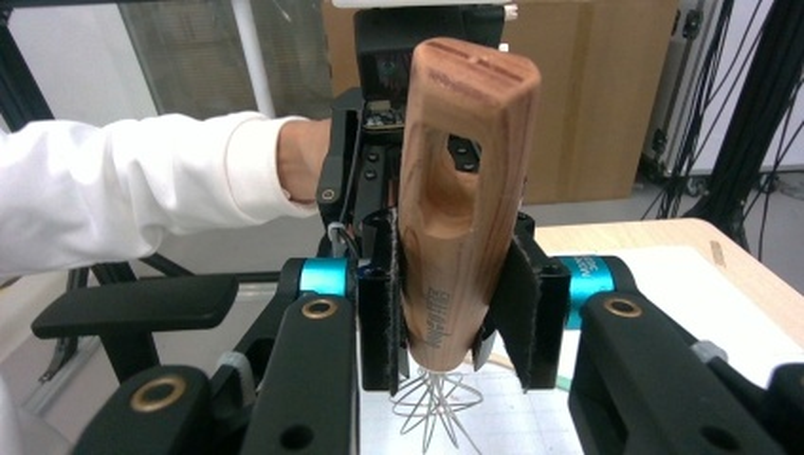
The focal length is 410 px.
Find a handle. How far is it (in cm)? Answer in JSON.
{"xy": [473, 97], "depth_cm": 6.7}
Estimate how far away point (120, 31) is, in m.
2.101
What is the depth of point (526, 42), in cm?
160.7
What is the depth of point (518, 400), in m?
0.388
